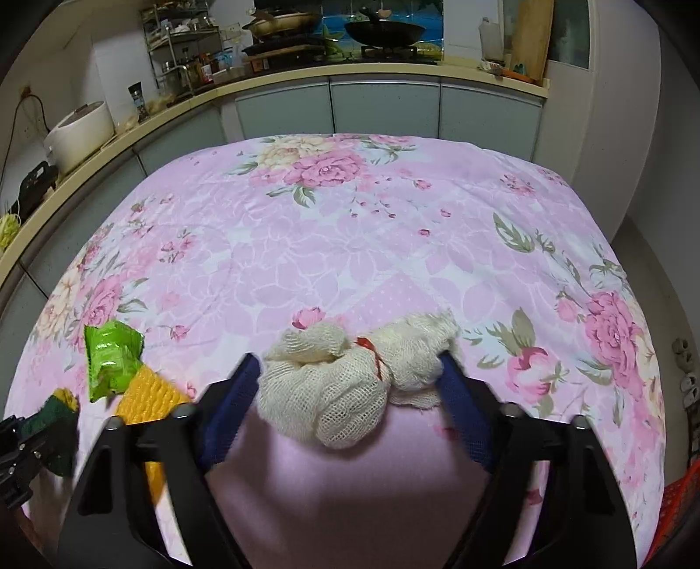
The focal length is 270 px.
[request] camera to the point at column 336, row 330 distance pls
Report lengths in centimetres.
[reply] 11.0 centimetres
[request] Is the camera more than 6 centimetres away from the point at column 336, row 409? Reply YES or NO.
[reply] YES
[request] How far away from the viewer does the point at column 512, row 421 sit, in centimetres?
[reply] 6.3 centimetres
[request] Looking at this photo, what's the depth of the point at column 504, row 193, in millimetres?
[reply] 220 millimetres
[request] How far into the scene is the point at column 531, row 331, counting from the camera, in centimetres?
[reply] 12.3 centimetres
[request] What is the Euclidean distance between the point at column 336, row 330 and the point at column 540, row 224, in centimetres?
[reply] 20.6 centimetres
